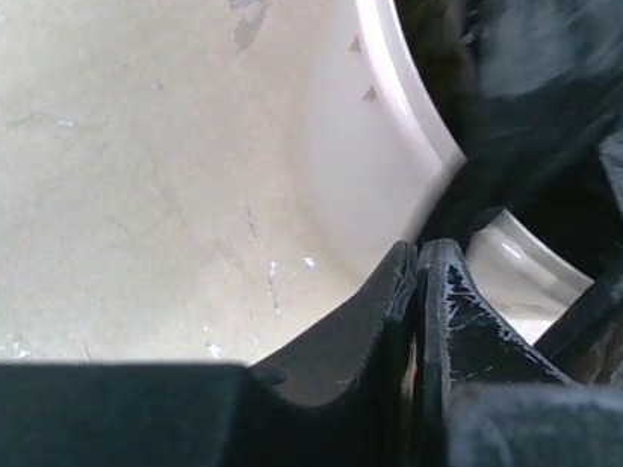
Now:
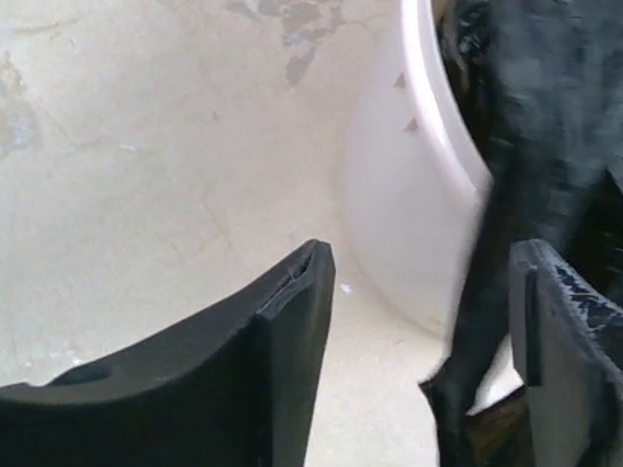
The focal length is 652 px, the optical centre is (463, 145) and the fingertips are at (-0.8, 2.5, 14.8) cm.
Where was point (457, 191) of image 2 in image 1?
[421, 162]
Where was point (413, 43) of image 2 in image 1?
[368, 2]
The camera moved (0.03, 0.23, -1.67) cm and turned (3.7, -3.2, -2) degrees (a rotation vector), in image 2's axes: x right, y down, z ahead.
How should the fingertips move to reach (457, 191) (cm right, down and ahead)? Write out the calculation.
Same point in image 1: (421, 162)
Lens distortion: small
With the camera's turn undone = (421, 162) rotated by (-3.7, 3.2, 2) degrees = (456, 203)
Shift in y = 203 - 191 = 12 px
Pixels from centre = 203 - 145 = 58 px
Depth = (focal length * move down - pixels from centre * move ahead) / shift = (652 * 0.23 - 58 * (-1.67)) / 12 = (149.96 - (-96.86)) / 12 = 246.82 / 12 = 20.6 cm
Right of the camera = (x - centre x) * depth / focal length = (457 - 463) * 20.6 / 652 = -0.2 cm
Down from the camera = (y - centre y) * depth / focal length = (191 - 145) * 20.6 / 652 = 1.5 cm
Offset = (right, down, depth) - fingertips = (-0.2, 1.5, 20.6) - (-0.8, 2.5, 14.8) = (0.6, -1.0, 5.8) cm
Would closing now pinch that exact spot? no
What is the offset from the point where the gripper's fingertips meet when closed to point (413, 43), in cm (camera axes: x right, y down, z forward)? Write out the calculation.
Same point in image 1: (368, 2)
Lens distortion: small
With the camera's turn undone = (368, 2) rotated by (-3.7, 3.2, 2) degrees = (410, 44)
Shift in x = 410 - 413 = -3 px, too small to triangulate
Depth ~ 20.6 cm
Right of the camera = (x - centre x) * depth / focal length = (413 - 463) * 20.6 / 652 = -1.6 cm
Down from the camera = (y - centre y) * depth / focal length = (43 - 145) * 20.6 / 652 = -3.2 cm
Offset = (right, down, depth) - fingertips = (-1.6, -3.2, 20.6) - (-0.8, 2.5, 14.8) = (-0.8, -5.7, 5.8) cm
Would closing now pinch that exact spot? no
